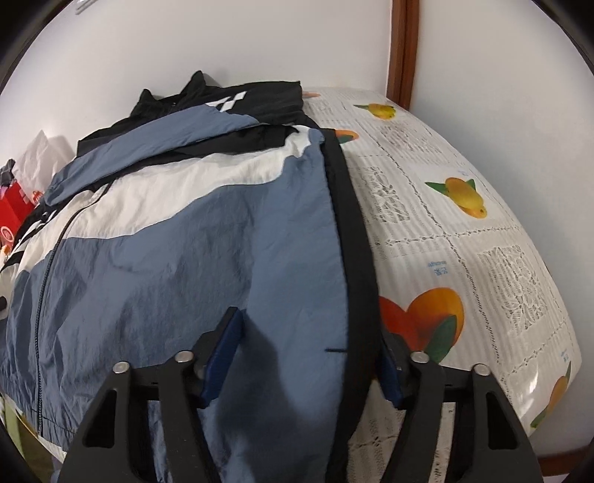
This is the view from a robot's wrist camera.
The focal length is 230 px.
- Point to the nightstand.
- There isn't a nightstand in this view.
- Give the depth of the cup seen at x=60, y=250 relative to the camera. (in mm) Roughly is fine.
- I can't see the cup here.
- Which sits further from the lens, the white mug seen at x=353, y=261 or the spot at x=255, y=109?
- No white mug in view, so I can't say.
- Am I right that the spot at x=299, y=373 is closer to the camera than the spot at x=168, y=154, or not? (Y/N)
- Y
